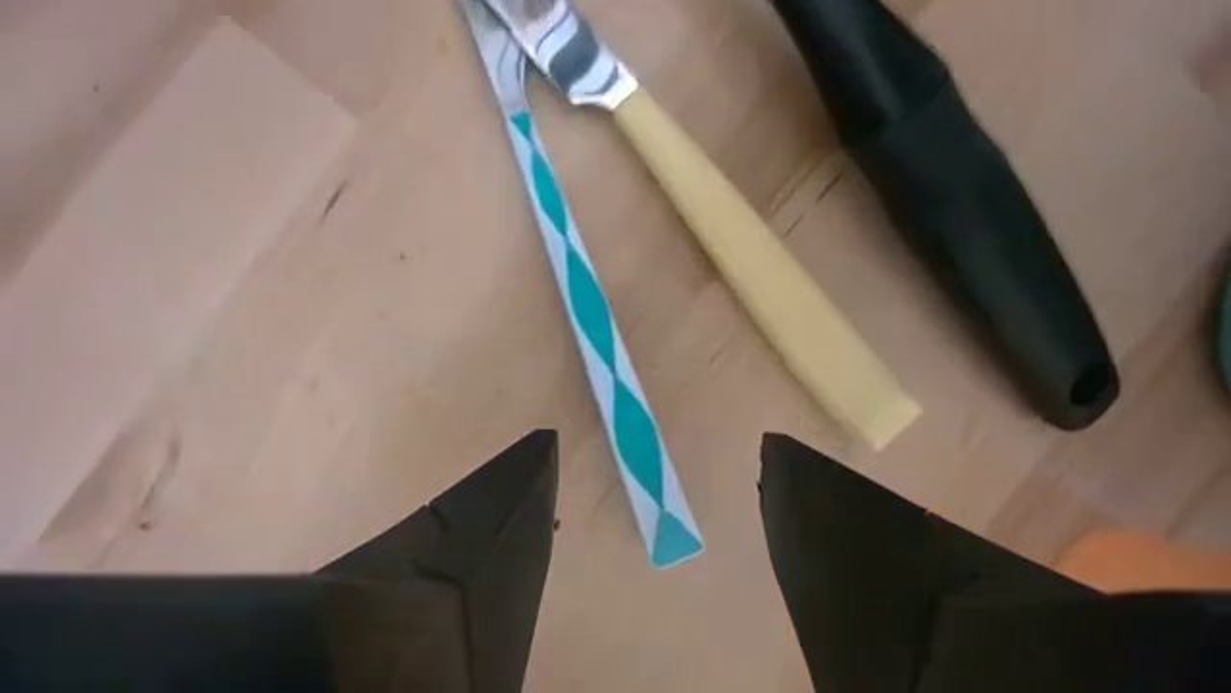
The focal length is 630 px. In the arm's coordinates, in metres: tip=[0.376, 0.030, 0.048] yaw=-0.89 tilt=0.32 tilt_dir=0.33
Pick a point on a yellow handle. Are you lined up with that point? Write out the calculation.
Yellow handle: at (760, 289)
Going straight down, the gripper lands at: (631, 415)
Gap right in the image ≈ 0.034 m
Gap up in the image ≈ 0.032 m
Image right, in the arm's axes = (cos(yaw), sin(yaw)) = (cos(-0.89), sin(-0.89)) = (0.629, -0.777)
Image up, in the arm's axes = (-sin(yaw), cos(yaw)) = (0.777, 0.629)
Move = gap right · image right + gap up · image up = 0.034 · (0.629, -0.777) + 0.032 · (0.777, 0.629) = (0.046, -0.006) m
New position = tip + move = (0.376, 0.030) + (0.046, -0.006) = (0.422, 0.024) m
Distance to move = √(0.046² + (-0.006)²) = 0.046 m
Lined up (within 0.02 m)? 0.046 ≥ 0.02, so no
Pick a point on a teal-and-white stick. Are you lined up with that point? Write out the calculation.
Teal-and-white stick: at (587, 328)
Going straight down, the gripper lands at: (631, 415)
Gap right in the image ≈ -0.011 m
Gap up in the image ≈ 0.022 m
Image right, in the arm's axes = (cos(yaw), sin(yaw)) = (cos(-0.89), sin(-0.89)) = (0.629, -0.777)
Image up, in the arm's axes = (-sin(yaw), cos(yaw)) = (0.777, 0.629)
Move = gap right · image right + gap up · image up = -0.011 · (0.629, -0.777) + 0.022 · (0.777, 0.629) = (0.010, 0.022) m
New position = tip + move = (0.376, 0.030) + (0.010, 0.022) = (0.386, 0.052) m
Distance to move = √(0.010² + 0.022²) = 0.024 m
Lined up (within 0.02 m)? 0.024 ≥ 0.02, so no
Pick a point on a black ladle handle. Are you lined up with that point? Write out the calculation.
Black ladle handle: at (962, 193)
Going straight down, the gripper lands at: (631, 415)
Gap right in the image ≈ 0.077 m
Gap up in the image ≈ 0.054 m
Image right, in the arm's axes = (cos(yaw), sin(yaw)) = (cos(-0.89), sin(-0.89)) = (0.629, -0.777)
Image up, in the arm's axes = (-sin(yaw), cos(yaw)) = (0.777, 0.629)
Move = gap right · image right + gap up · image up = 0.077 · (0.629, -0.777) + 0.054 · (0.777, 0.629) = (0.090, -0.026) m
New position = tip + move = (0.376, 0.030) + (0.090, -0.026) = (0.466, 0.004) m
Distance to move = √(0.090² + (-0.026)²) = 0.094 m
Lined up (within 0.02 m)? 0.094 ≥ 0.02, so no
